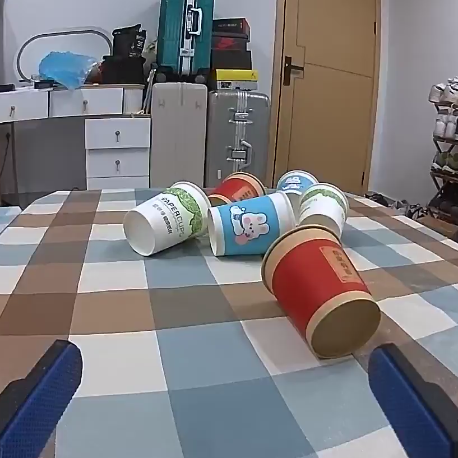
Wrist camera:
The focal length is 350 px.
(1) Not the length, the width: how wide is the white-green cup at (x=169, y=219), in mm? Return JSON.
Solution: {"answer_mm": 58}
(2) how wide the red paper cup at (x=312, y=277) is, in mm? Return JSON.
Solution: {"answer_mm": 58}
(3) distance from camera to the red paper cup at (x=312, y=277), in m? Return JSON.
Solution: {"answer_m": 0.228}
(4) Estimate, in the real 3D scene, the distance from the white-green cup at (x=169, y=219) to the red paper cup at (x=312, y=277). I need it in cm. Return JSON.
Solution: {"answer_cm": 18.7}
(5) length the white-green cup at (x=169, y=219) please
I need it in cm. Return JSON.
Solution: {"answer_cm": 10.2}
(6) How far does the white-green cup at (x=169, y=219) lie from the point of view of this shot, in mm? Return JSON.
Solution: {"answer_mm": 364}
